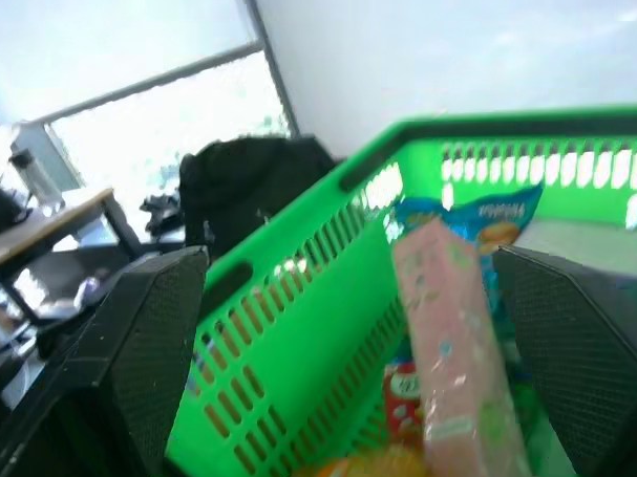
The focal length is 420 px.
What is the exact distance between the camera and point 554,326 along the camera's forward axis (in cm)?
8.0

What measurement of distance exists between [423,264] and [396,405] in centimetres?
9.6

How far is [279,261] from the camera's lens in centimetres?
30.3

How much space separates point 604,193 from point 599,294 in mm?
314

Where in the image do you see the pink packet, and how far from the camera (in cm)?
(449, 354), 22.3 cm

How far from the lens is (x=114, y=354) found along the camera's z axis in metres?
0.06

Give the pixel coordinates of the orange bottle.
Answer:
(360, 476)

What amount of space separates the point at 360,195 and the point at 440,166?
0.10 metres

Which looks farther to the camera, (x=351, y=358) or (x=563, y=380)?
(x=351, y=358)

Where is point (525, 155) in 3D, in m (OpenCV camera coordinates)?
(0.178, -0.071, 0.356)

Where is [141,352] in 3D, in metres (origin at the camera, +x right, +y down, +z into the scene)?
(-0.029, 0.019, 0.067)

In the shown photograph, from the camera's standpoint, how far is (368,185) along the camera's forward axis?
0.38 m

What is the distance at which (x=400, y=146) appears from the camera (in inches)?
16.28

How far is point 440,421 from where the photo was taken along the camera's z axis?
216 mm

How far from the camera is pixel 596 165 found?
32.3cm

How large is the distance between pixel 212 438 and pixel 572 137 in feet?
1.13

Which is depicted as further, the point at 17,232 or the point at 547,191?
the point at 17,232

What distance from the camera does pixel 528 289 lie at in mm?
90

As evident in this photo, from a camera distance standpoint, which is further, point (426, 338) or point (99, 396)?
point (426, 338)
